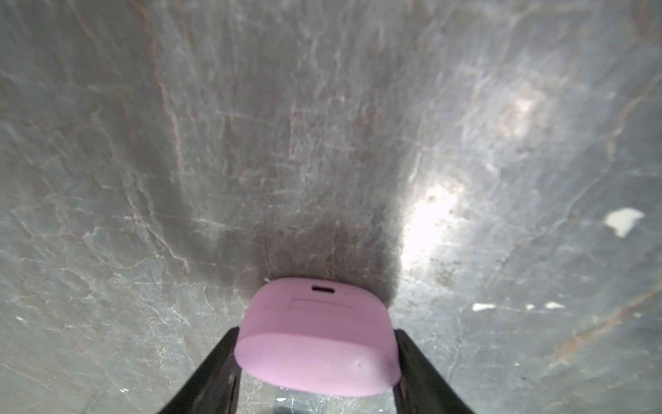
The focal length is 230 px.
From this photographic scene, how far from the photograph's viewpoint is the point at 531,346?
104 millimetres

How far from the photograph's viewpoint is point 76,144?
0.230 ft

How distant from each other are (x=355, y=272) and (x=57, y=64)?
103 mm

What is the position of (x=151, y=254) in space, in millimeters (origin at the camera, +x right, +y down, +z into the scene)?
(-68, 18, 96)

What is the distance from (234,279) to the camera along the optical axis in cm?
9.9

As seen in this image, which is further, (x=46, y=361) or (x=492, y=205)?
(x=46, y=361)

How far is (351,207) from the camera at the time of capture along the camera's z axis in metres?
0.073

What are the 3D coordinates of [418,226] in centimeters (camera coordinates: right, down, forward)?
(3.3, 0.6, 7.4)

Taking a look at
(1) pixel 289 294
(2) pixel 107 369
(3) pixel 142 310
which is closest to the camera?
(1) pixel 289 294

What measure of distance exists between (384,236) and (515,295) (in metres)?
0.058

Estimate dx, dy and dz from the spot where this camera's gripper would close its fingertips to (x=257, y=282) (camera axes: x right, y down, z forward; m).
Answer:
(-0.024, -0.021, 0.005)

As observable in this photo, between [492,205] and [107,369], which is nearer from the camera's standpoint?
[492,205]

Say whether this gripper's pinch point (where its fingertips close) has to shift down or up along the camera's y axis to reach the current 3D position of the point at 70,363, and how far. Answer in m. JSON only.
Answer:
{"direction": "down", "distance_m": 0.064}

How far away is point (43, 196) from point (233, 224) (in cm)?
7.0

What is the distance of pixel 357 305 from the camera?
0.081m

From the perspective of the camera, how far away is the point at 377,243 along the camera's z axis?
8.0cm

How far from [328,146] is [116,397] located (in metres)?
0.319

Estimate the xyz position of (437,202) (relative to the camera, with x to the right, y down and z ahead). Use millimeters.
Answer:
(36, -2, 69)

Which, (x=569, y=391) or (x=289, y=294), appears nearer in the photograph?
(x=289, y=294)

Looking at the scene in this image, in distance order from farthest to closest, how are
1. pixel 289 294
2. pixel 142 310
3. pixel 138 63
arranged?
pixel 142 310, pixel 289 294, pixel 138 63

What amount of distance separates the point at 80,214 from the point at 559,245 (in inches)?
6.51

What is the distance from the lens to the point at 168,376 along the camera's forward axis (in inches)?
6.91

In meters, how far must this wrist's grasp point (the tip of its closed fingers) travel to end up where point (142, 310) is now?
0.095

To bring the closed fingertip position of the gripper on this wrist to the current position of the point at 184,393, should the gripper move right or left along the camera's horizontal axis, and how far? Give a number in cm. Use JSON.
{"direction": "left", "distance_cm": 3.3}

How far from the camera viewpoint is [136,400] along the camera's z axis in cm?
22.3

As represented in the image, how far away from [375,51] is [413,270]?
69 mm

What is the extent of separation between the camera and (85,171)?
0.075 metres
